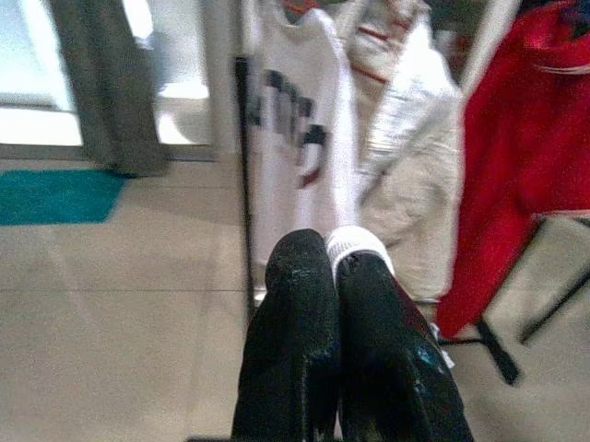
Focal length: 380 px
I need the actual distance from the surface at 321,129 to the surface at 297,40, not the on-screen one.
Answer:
5.1 inches
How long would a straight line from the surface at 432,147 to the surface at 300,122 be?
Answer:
7.4 inches
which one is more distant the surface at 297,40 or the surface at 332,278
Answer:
the surface at 297,40
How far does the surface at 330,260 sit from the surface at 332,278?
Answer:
0.3 inches
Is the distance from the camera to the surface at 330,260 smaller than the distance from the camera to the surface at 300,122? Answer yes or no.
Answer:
yes
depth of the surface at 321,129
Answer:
18.5 inches
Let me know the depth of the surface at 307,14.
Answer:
18.4 inches
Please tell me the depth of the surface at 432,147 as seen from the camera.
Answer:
20.5 inches
